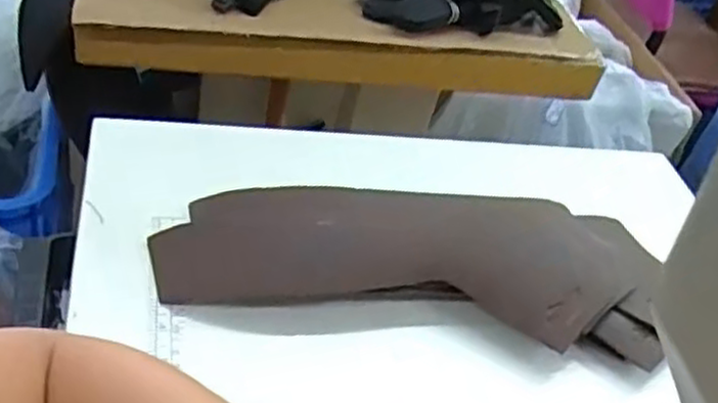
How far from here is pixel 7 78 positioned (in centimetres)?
89.5

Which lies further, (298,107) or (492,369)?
(298,107)

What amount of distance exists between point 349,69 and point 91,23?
251 mm

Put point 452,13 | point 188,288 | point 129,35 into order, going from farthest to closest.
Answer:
point 452,13 → point 129,35 → point 188,288

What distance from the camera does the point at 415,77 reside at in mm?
817

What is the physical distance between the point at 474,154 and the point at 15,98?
1.889 ft

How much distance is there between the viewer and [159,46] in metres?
0.726

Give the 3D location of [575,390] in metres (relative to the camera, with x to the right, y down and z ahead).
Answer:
(0.145, 0.127, 0.511)

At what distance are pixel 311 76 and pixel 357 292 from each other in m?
0.340

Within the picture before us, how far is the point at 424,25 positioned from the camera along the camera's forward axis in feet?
2.569

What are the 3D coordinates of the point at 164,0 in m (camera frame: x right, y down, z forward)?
(-0.187, -0.193, 0.730)

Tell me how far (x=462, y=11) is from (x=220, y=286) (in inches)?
17.14

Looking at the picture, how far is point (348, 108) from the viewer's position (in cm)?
86.8

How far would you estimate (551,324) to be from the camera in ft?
1.693

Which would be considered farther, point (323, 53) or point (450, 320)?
point (323, 53)

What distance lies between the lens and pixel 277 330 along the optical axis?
0.494 metres

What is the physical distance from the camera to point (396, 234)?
523 millimetres

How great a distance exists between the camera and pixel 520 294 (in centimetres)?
51.8

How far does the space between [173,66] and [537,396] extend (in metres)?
0.468

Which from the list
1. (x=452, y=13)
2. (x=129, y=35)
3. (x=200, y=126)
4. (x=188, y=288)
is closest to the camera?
(x=188, y=288)

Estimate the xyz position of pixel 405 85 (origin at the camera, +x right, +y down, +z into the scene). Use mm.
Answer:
(51, -127, 833)

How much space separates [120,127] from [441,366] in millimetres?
322

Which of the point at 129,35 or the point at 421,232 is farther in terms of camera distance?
the point at 129,35
